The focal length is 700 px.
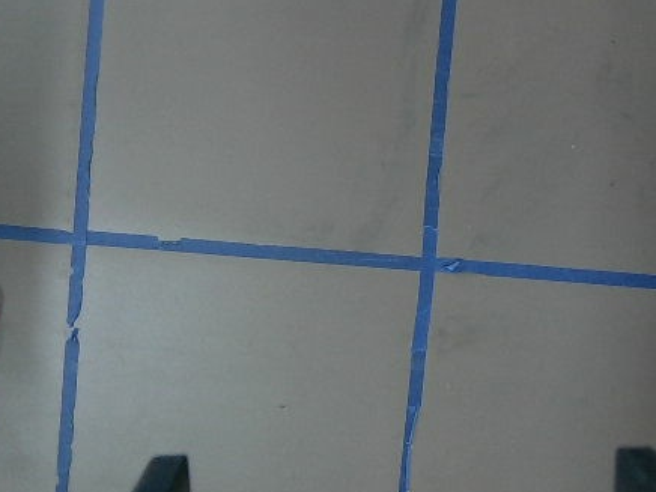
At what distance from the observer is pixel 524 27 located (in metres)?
0.47

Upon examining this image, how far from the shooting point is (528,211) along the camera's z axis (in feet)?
1.59

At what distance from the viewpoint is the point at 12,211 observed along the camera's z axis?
49.1cm

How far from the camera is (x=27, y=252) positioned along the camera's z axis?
49.4cm

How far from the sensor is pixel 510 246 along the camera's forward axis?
487 millimetres

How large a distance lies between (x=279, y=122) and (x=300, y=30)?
0.212ft

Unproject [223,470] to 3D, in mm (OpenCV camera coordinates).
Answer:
(-74, 159, 505)

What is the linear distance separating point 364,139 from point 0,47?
10.20 inches

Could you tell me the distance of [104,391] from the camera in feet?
1.65

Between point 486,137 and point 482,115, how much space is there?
1.6 centimetres

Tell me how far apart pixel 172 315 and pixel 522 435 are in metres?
0.26

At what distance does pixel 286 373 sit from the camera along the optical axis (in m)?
0.50

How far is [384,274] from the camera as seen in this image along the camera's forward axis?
0.49 meters

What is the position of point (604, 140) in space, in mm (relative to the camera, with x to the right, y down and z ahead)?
(192, -73, 479)

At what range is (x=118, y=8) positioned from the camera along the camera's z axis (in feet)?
1.57

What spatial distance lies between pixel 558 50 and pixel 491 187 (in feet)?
0.34

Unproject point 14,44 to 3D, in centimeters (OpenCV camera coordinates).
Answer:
(-21.6, -13.9, 48.1)

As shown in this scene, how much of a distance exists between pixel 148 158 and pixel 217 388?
0.17 metres
